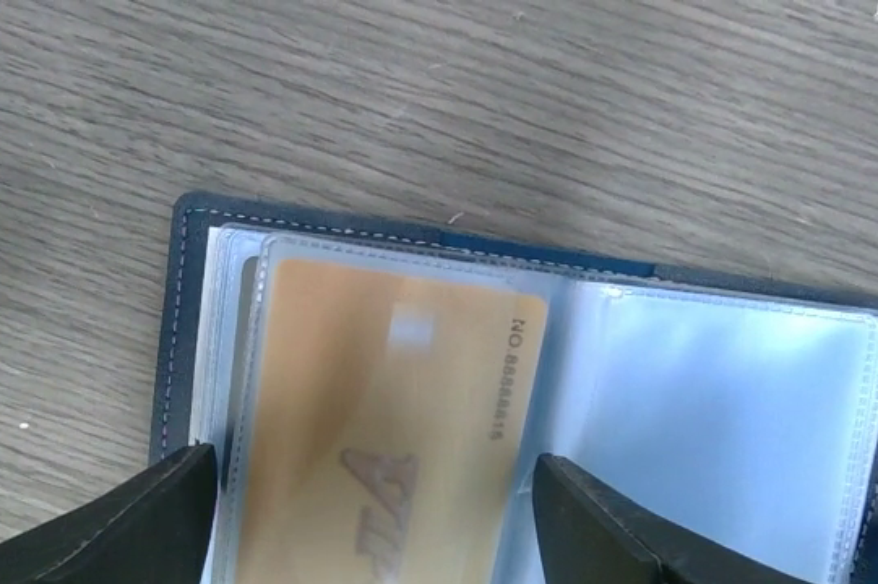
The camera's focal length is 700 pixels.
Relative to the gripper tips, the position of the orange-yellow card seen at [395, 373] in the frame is higher.
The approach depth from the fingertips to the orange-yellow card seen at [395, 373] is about 1 centimetre.
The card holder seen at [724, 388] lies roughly 7 centimetres from the fingertips.
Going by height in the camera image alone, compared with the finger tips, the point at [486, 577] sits lower.
